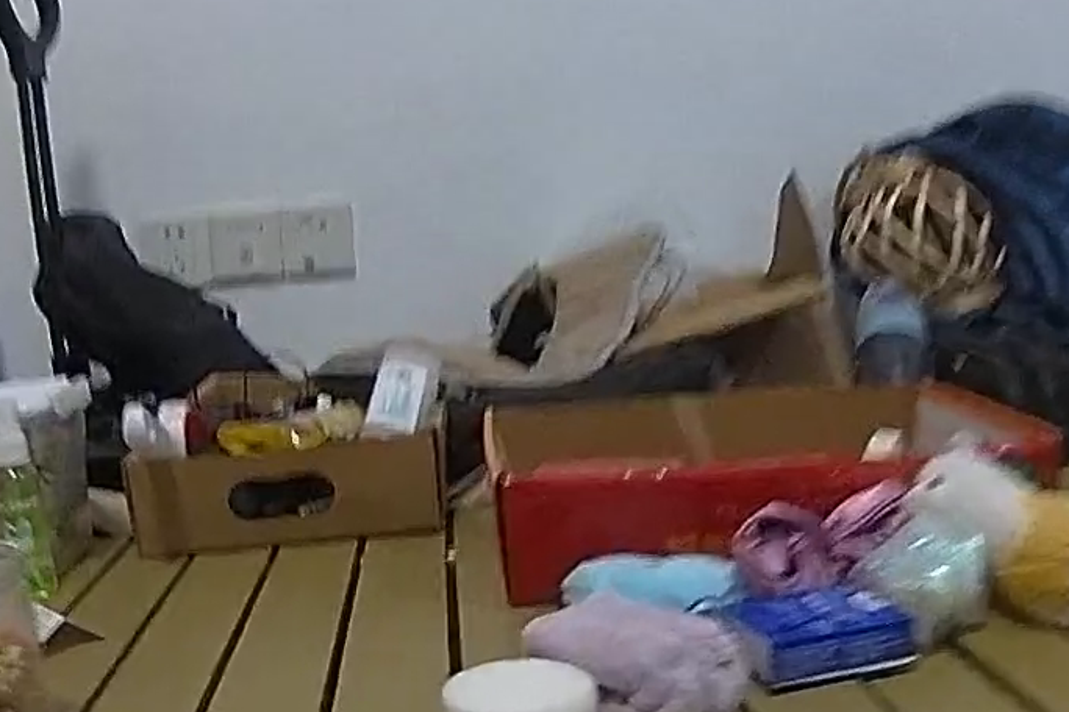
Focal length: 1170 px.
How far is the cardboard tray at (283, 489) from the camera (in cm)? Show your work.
Actual size ≈ 21.5 cm
Edges: (130, 507), (443, 482)
Size in the image = sqrt((443 - 130)^2 + (507 - 482)^2) = 314 px
Distance = focal length * actual size / size in the image = 1170 * 21.5 / 314 = 80.1 cm
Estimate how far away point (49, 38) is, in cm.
107.3
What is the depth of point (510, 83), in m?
1.307
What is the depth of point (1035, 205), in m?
1.181
